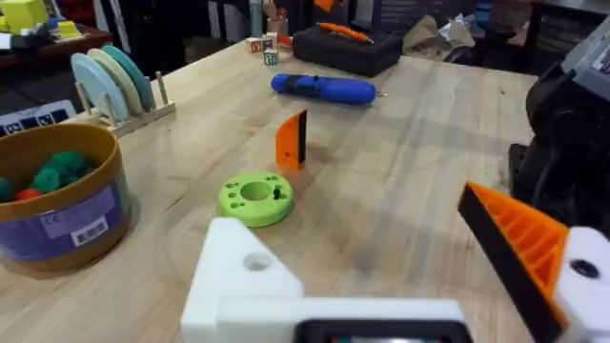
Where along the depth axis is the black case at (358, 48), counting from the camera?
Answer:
Depth: 78.2 cm.
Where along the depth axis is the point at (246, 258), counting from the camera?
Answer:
Depth: 13.8 cm.
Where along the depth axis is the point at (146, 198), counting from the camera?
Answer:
Depth: 43.6 cm.
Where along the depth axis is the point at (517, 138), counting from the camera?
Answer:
Depth: 57.4 cm.
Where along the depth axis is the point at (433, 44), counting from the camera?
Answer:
Depth: 154.7 cm.
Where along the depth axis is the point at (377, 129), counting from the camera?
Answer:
Depth: 59.1 cm.
